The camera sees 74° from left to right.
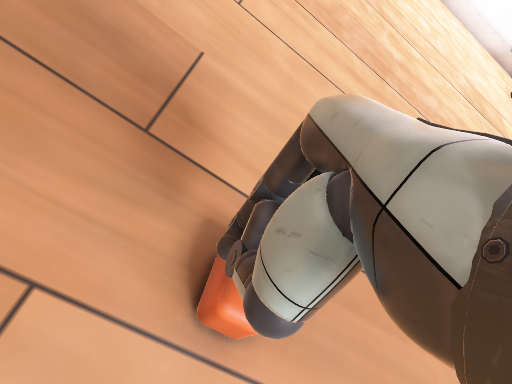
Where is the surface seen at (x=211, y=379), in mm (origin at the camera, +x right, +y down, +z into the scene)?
(-25, 107, 192)

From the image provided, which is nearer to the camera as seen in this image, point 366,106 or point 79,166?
point 366,106

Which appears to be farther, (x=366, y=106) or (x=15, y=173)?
(x=15, y=173)

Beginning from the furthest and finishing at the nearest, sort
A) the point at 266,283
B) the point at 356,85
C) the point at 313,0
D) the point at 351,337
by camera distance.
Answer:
the point at 313,0
the point at 356,85
the point at 351,337
the point at 266,283

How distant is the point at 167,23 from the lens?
30.7 centimetres

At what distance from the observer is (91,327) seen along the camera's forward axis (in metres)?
0.17

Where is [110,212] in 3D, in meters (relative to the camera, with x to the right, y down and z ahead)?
(-0.087, 0.012, 0.202)

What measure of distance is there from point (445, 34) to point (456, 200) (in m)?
1.13

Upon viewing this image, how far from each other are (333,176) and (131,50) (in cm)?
23.4

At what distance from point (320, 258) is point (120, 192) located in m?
0.16

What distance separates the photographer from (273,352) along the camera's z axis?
8.71 inches

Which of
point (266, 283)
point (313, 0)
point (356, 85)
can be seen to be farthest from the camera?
point (313, 0)

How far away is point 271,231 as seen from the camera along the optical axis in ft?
0.33

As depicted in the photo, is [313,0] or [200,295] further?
[313,0]

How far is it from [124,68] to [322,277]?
0.765 ft

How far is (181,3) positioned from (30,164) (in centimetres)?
22.9

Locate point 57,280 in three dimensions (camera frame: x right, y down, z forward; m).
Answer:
(-0.101, 0.045, 0.172)

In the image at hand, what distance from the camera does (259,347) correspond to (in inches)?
8.55

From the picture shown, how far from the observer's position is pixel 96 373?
164 millimetres

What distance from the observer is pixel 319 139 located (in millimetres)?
113

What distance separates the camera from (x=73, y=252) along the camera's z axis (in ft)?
0.59

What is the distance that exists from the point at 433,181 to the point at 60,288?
177 millimetres

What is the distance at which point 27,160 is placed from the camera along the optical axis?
189 millimetres
